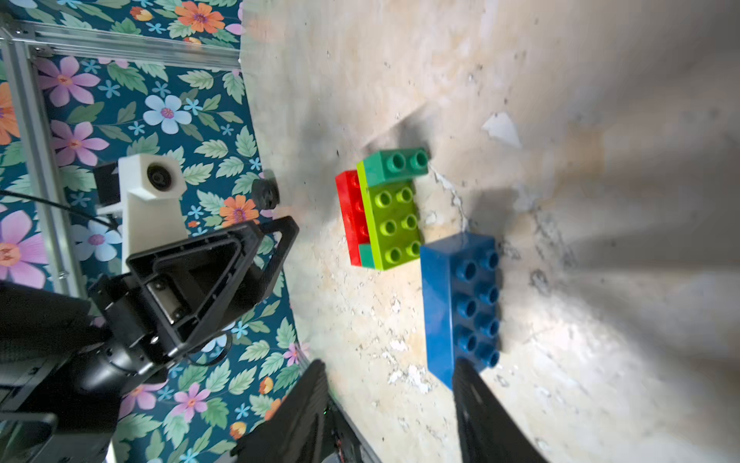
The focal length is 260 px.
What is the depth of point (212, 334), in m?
0.167
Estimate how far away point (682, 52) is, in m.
0.066
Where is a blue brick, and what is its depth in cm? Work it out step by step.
Location: (458, 259)
Opposite edges: (424, 313), (495, 308)
Apparent size = sqrt((495 - 424)^2 + (313 - 308)^2) = 71 px
True size: about 3.3 cm
Depth = focal length * true size / apparent size = 260 * 3.3 / 71 = 12.1 cm
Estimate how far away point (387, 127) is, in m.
0.178
